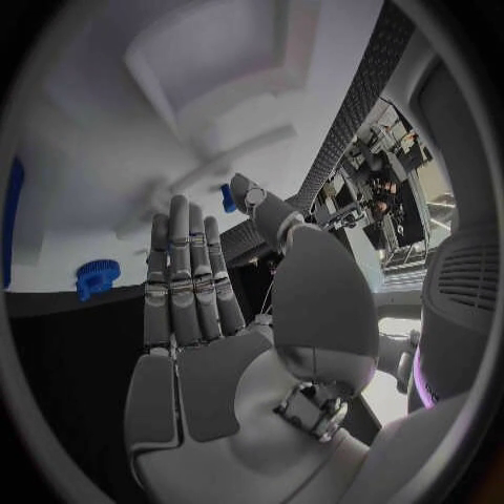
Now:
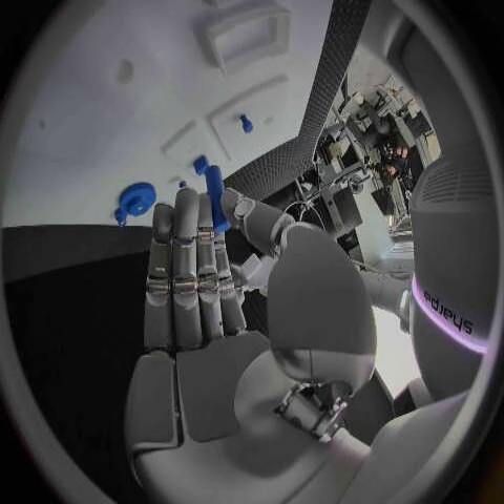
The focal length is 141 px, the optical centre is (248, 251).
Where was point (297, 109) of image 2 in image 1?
[301, 168]
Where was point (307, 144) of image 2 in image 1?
[306, 196]
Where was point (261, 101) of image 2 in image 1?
[254, 163]
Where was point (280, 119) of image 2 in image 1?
[279, 180]
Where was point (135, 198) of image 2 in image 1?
[96, 278]
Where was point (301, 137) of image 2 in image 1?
[301, 193]
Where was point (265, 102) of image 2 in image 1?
[259, 164]
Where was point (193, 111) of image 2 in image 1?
[147, 186]
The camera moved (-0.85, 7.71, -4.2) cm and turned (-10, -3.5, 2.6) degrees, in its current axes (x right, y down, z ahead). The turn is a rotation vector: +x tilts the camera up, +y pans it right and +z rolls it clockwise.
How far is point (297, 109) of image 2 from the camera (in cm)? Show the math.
Match in image 1: (301, 168)
Lens distortion: too large to triangulate
Estimated depth ≈ 19.0 cm
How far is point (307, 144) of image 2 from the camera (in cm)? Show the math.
Match in image 1: (306, 196)
Lens distortion: too large to triangulate
Estimated depth ≈ 33.9 cm
